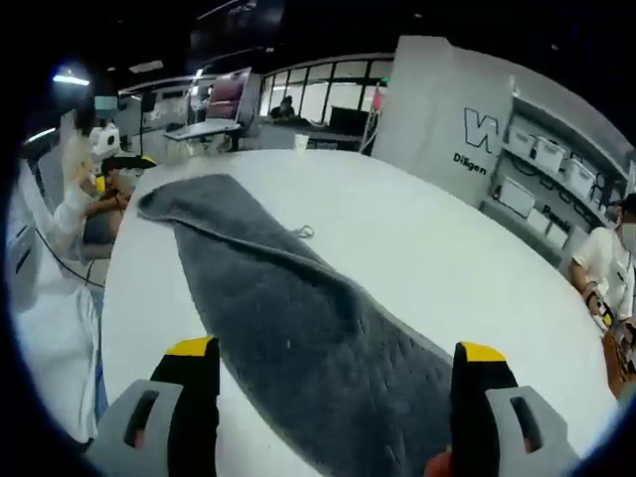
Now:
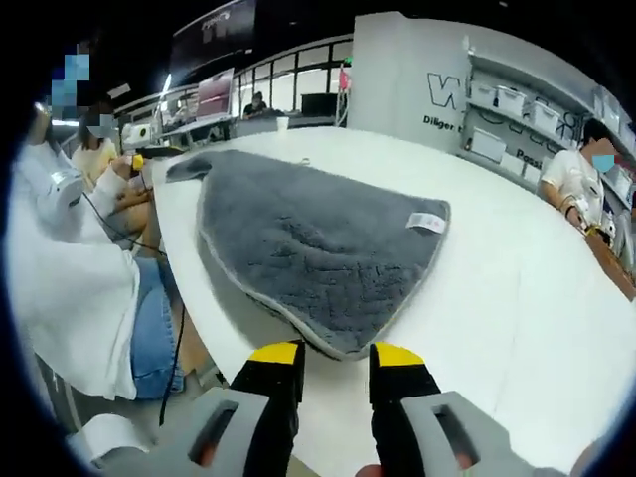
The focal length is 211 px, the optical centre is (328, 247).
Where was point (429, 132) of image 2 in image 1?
[458, 172]
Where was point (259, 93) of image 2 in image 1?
[289, 98]
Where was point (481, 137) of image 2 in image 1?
[511, 188]
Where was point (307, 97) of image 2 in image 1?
[337, 111]
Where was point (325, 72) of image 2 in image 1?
[360, 87]
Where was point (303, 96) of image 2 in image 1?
[333, 109]
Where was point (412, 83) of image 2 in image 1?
[448, 117]
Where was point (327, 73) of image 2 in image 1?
[361, 89]
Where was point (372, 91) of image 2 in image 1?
[405, 118]
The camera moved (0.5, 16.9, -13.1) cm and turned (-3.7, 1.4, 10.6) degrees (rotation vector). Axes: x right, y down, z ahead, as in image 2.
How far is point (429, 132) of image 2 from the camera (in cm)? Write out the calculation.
Same point in image 1: (458, 172)
Lens distortion: too large to triangulate
Depth by eye ≈ 224.5 cm
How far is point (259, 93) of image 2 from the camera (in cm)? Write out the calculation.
Same point in image 1: (289, 98)
Lens distortion: too large to triangulate
Depth by eye ≈ 276.7 cm
